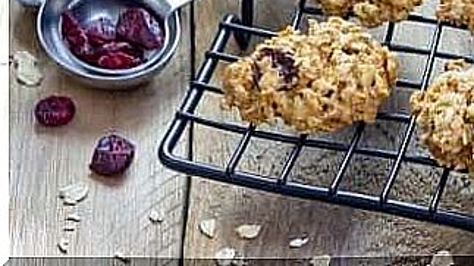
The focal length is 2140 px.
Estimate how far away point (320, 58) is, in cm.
61.6
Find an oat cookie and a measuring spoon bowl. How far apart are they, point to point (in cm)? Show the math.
Oat cookie: pixel (313, 78), depth: about 61.0 cm
Measuring spoon bowl: pixel (107, 5), depth: about 65.9 cm
Gap across the image: about 6.8 cm
Depth gap = 65.9 - 61.0 = 4.9 cm
Straight-line distance = sqrt(gap across the image^2 + depth gap^2) = sqrt(6.8^2 + 4.9^2) = 8.4 cm
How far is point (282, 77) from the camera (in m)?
0.609
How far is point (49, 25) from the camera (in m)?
0.653
